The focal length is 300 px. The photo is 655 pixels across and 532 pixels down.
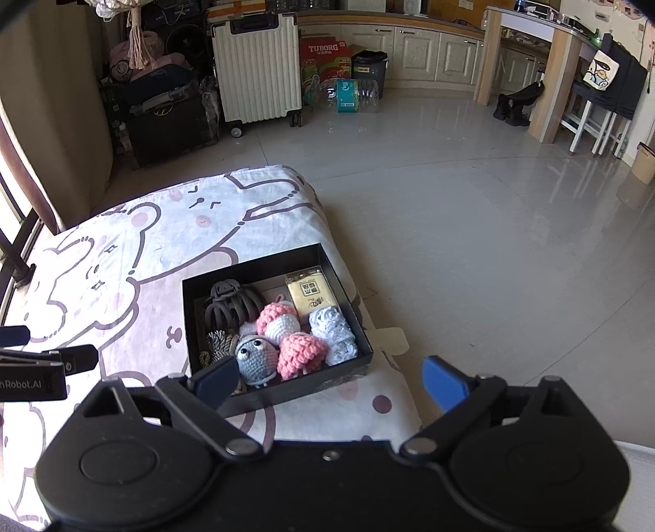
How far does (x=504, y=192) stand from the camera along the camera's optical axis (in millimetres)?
944

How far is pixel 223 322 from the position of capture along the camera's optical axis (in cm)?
37.4

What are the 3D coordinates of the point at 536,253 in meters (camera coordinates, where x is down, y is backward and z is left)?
(-0.091, -0.755, -0.603)

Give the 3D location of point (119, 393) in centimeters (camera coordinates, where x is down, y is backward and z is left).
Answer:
(3.1, -6.6, 6.0)

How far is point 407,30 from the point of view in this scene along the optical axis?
4.490 ft

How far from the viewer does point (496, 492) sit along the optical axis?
0.127 ft

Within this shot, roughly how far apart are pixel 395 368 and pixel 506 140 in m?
1.446

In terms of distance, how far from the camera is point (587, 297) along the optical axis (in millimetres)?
652

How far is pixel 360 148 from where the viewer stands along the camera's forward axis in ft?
3.604

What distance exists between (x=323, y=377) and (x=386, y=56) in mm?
1692

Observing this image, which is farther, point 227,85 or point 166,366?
point 227,85

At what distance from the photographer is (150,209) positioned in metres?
0.592

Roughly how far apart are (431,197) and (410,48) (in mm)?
1385

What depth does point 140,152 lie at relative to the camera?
101.6 centimetres

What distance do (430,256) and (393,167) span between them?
439 millimetres

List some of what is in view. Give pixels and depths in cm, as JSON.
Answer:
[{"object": "black box", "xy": [283, 387], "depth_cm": 30.7}, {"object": "yellow packet", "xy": [311, 291], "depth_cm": 41.9}, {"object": "grey crochet toy", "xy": [256, 360], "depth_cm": 33.1}]

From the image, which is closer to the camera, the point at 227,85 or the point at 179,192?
the point at 179,192

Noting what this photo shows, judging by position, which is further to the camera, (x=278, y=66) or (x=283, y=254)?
(x=278, y=66)
